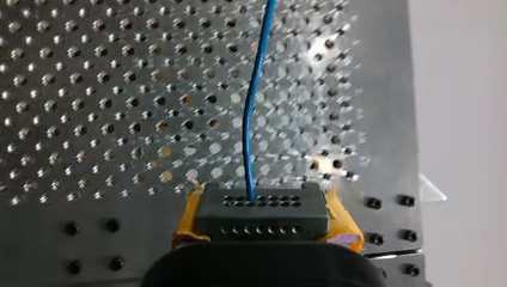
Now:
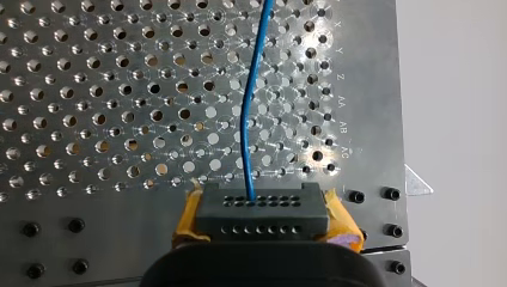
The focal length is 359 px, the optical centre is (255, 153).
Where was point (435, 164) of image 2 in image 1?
[449, 173]
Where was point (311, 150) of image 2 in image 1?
[331, 158]
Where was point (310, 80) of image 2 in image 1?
[330, 94]
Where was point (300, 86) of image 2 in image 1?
[321, 99]
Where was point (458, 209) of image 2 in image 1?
[471, 216]
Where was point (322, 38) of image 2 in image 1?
[341, 55]
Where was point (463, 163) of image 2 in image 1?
[475, 172]
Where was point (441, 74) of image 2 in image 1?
[454, 88]
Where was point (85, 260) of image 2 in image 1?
[122, 258]
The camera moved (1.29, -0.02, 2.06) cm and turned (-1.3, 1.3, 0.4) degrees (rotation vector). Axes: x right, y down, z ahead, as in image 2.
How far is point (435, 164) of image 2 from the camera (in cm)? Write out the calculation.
Match in image 1: (449, 173)
Lens distortion: small
Without the rotation = (449, 173) rotated by (1.3, -1.3, -0.4) degrees = (439, 163)
Parallax in x = 439 - 435 = 4 px, too small to triangulate
Estimated depth ≈ 31.5 cm
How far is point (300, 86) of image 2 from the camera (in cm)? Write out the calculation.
Match in image 1: (321, 99)
Lens distortion: small
Without the rotation = (321, 99) rotated by (1.3, -1.3, -0.4) degrees = (312, 90)
Parallax in x = 312 - 300 = 12 px
Pixels from centre = 312 - 255 = 57 px
Depth = (focal length · move right - pixels from centre · move ahead) / parallax = (359 · 1.29 - 57 · 2.06) / 12 = (463.11 - 117.42) / 12 = 345.69 / 12 = 28.8 cm
